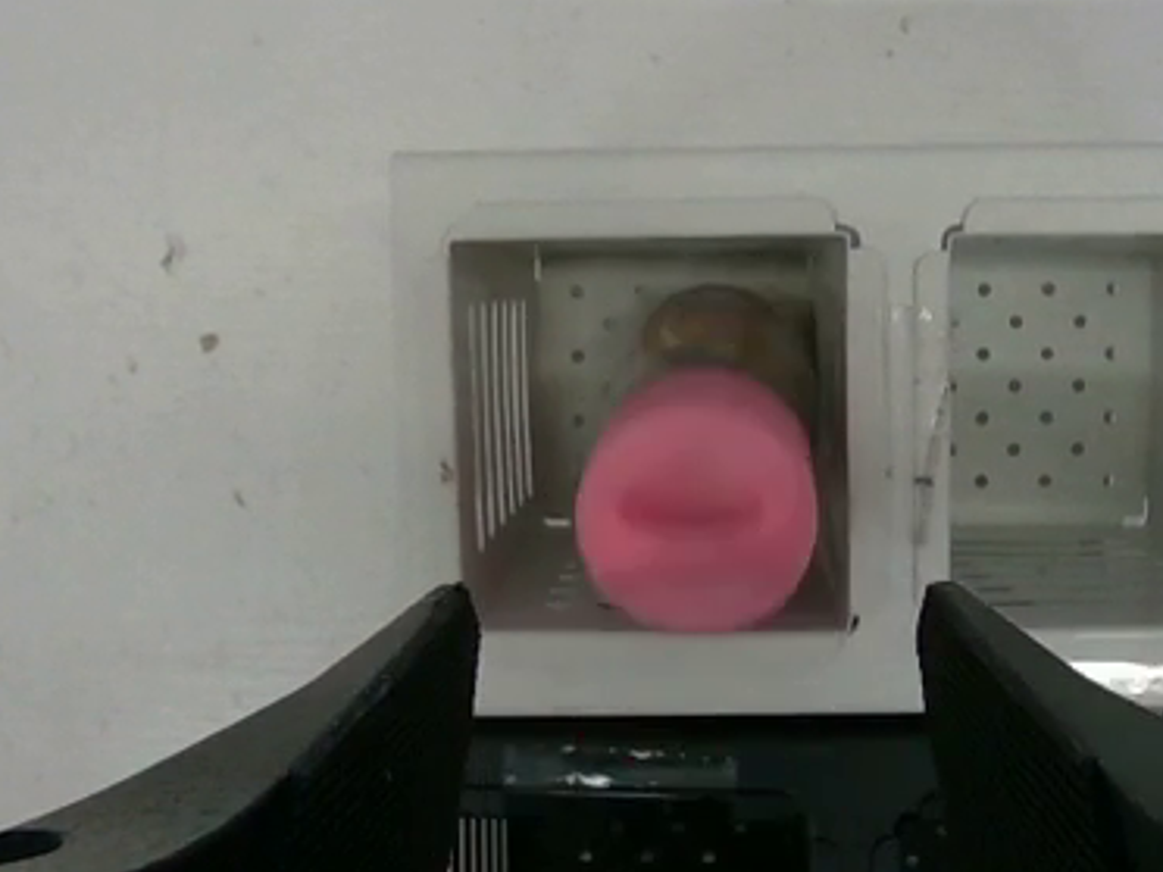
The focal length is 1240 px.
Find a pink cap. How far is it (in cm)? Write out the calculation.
Location: (695, 507)
Opposite edges: (697, 370), (697, 629)
Size in the image = 629 - 370 = 259 px
Real size ~ 4.3 cm
Distance = focal length * real size / size in the image = 1240 * 4.3 / 259 = 20.6 cm
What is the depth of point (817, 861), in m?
0.237
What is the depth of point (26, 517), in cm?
36.3
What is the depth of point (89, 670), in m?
0.367
